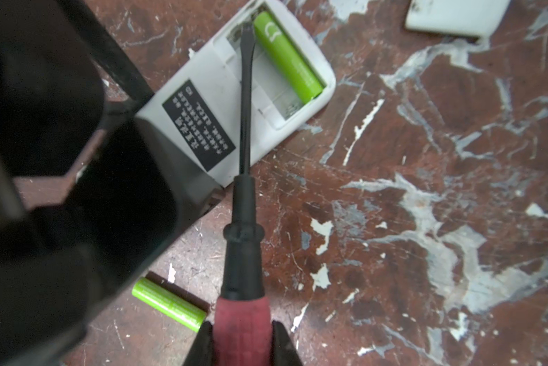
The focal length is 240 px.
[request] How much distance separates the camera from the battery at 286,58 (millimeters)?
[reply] roughly 101 mm
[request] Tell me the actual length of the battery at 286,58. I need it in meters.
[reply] roughly 0.04 m
